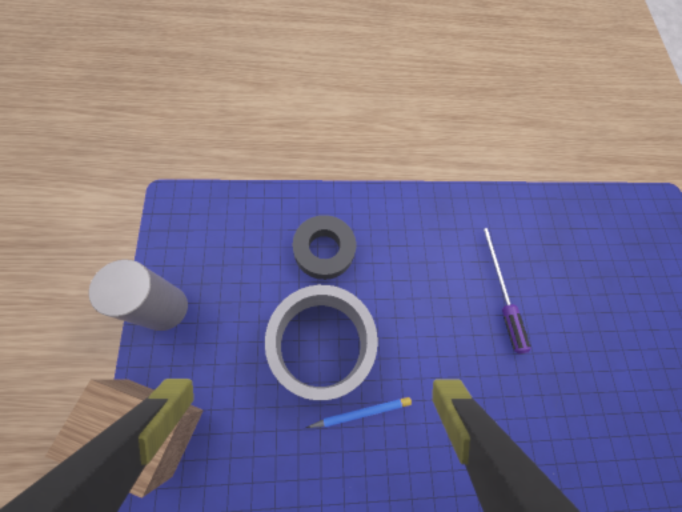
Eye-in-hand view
**What depth does the camera see the cylinder at (137, 296) at? Give it in mm. Digits only.**
254

**Of the pen at (361, 412) and the block at (105, 410), which sits deeper in the scene?**
pen

**What distance is the screwdriver at (510, 312) from the camera at? Give it in mm. Digits only.**
340

**Is it the spot at pixel (61, 207) or the spot at pixel (542, 144) that's closer to the camera?**
spot at pixel (61, 207)

**How distant is the spot at pixel (413, 231) from the cylinder at (137, 296)? Give it in mm. Digits only.**
267

